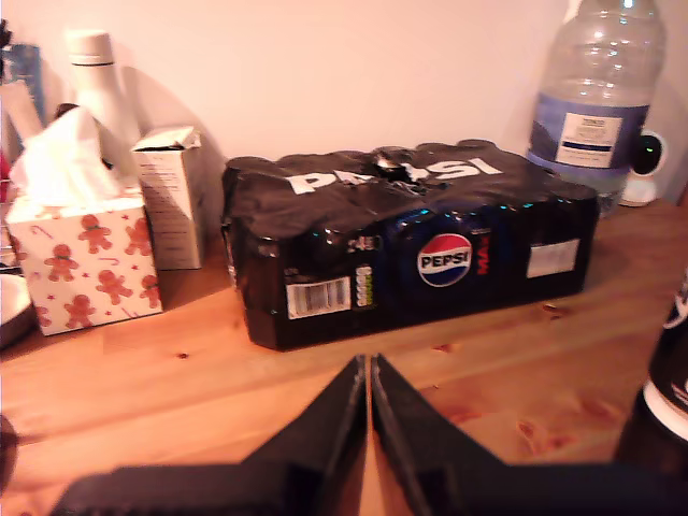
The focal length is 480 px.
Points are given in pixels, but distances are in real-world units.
How far is it from pixel (108,51) over to pixel (531,146)? No need to be exact.
59 cm

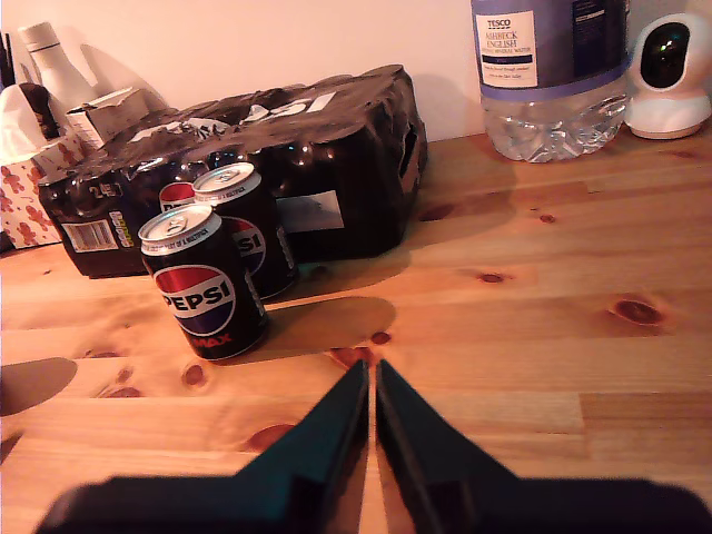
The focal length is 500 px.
How far is it from pixel (257,444) over to pixel (530,238)? No need to be exact.
29 cm

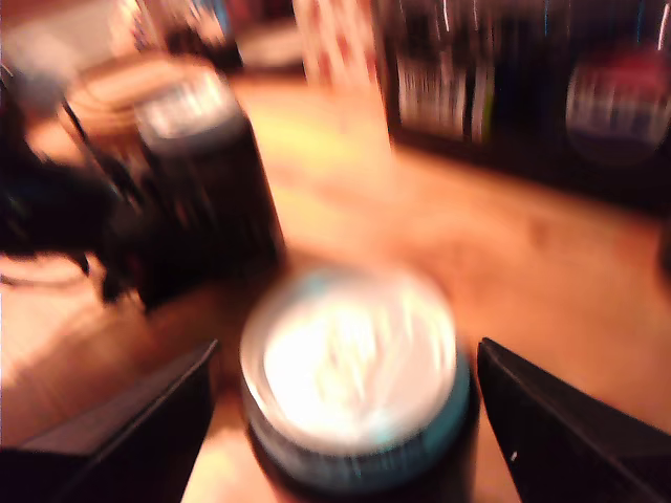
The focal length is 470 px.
How far is it from pixel (314,152) over to pixel (521,353)? No need to be exact.
29 cm

